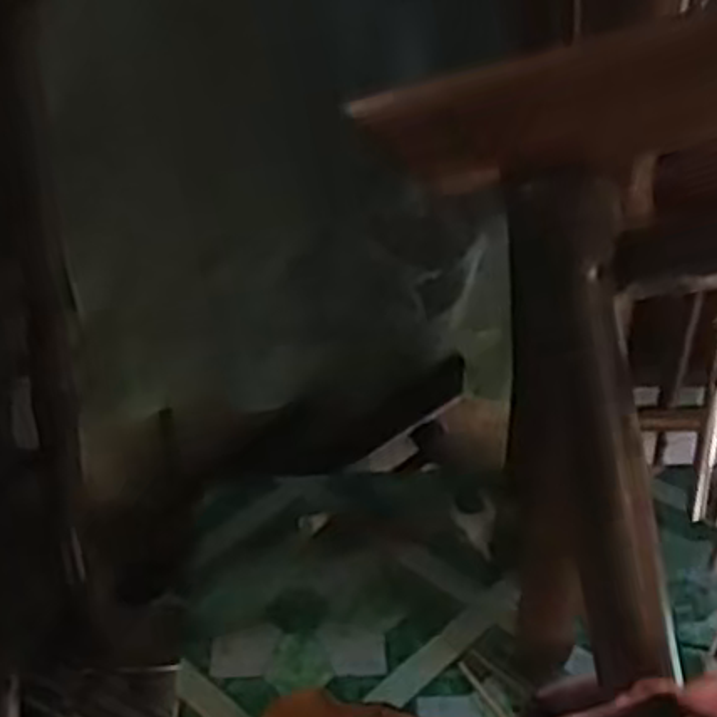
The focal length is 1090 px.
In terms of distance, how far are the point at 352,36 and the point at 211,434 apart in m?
0.313

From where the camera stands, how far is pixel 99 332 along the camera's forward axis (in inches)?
30.69

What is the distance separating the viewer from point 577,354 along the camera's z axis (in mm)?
322

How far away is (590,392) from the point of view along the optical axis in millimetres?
322

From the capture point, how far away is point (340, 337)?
0.805 meters

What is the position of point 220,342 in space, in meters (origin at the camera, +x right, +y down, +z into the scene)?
(-0.102, -0.009, 0.813)

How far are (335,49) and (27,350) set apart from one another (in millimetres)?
277

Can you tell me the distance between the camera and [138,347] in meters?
0.802

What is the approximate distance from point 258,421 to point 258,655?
0.798 feet

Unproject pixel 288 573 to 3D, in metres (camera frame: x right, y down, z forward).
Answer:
(-0.045, 0.140, 0.688)

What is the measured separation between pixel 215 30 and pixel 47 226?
16.6cm

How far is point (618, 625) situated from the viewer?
325 mm

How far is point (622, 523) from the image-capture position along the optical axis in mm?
324

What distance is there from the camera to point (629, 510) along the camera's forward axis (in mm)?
325

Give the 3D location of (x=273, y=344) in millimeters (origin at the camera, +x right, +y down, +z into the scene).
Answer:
(-63, -8, 813)

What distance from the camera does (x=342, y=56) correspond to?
2.295ft
